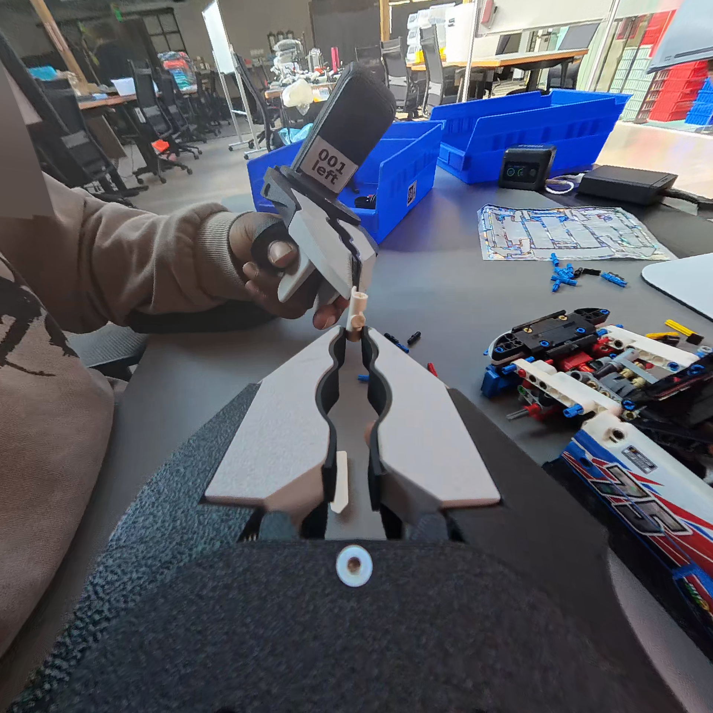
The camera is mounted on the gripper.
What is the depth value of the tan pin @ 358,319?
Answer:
about 13.5 centimetres
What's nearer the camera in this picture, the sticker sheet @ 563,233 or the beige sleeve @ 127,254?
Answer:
the beige sleeve
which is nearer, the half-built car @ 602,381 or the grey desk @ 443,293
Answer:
the half-built car
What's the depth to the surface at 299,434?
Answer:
about 7.8 centimetres
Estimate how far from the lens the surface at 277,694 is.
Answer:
about 3.8 centimetres
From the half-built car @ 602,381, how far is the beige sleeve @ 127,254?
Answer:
about 41.7 centimetres
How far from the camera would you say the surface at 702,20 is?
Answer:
about 22.6 centimetres
